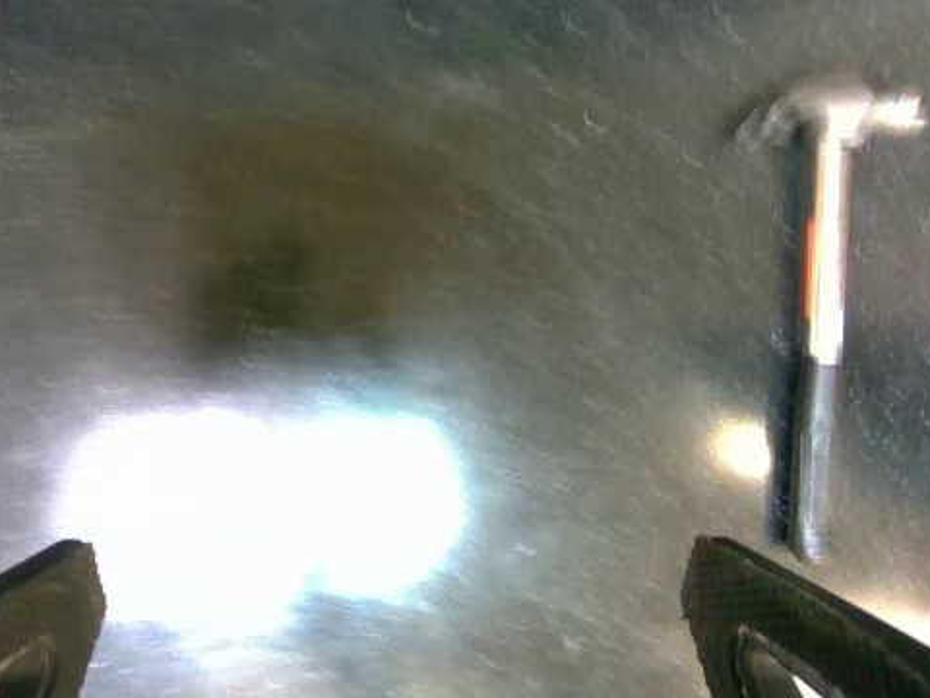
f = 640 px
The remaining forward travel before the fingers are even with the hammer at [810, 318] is 0.149 m.
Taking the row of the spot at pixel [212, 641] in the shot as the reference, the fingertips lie above it.
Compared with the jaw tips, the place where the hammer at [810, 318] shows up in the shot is higher.
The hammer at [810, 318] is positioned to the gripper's right.
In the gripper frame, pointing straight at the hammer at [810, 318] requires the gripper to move down.
